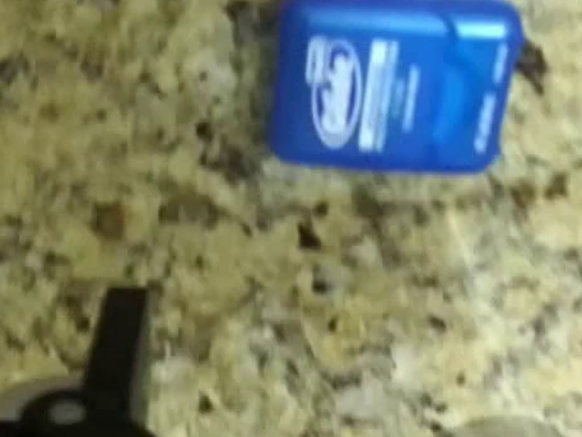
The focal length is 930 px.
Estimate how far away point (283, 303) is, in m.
0.238
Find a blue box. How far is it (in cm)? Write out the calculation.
Position in the image: (395, 57)
Edge pixels: (276, 73), (509, 87)
Apparent size = sqrt((509 - 276)^2 + (87 - 73)^2) = 233 px
Physical size ≈ 4.6 cm
Depth = focal length * physical size / apparent size = 930 * 4.6 / 233 = 18.4 cm
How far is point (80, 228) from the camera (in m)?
0.228
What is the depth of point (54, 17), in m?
0.203
